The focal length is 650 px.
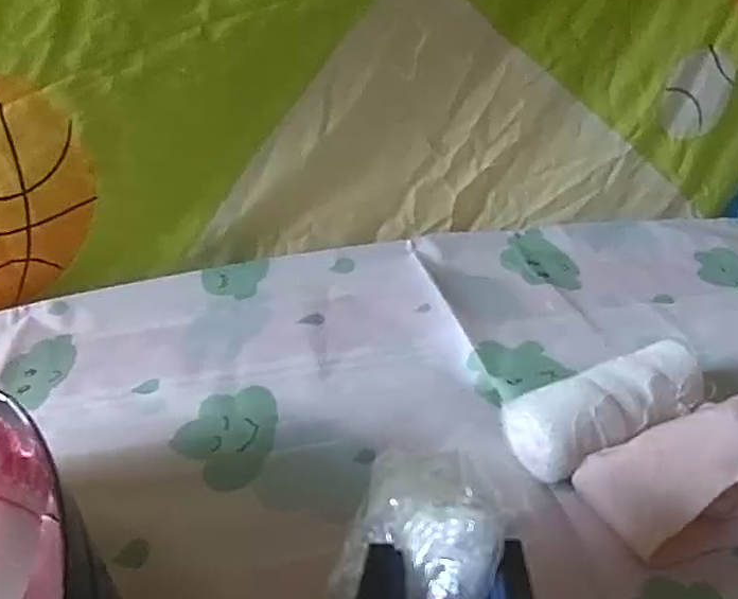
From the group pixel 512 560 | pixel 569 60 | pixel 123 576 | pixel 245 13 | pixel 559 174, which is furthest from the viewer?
pixel 559 174

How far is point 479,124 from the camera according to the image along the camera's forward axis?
393mm

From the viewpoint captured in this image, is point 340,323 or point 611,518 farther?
point 340,323

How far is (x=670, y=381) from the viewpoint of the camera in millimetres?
219

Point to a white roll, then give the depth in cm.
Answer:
[601,407], 21.0 cm

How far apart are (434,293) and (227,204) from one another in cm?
13.5

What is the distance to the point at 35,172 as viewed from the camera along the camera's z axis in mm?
321

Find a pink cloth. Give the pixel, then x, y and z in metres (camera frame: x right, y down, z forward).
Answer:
[728, 487], at (0.115, 0.058, 0.178)

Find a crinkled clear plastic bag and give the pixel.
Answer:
(432, 556)

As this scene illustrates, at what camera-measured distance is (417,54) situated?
358mm

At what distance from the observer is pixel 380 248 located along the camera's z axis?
39.7cm

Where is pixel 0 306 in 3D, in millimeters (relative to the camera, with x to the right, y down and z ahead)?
(-233, -4, 362)

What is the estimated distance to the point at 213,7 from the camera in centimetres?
30.5

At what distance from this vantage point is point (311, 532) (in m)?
0.203

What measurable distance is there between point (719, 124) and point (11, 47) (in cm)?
45.2

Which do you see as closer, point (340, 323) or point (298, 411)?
point (298, 411)

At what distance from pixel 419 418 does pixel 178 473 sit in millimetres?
97

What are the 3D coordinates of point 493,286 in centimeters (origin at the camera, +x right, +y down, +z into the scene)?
(6.8, -0.8, 35.1)

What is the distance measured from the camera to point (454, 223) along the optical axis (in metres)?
0.422

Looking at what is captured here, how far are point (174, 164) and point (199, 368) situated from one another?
12.4 centimetres
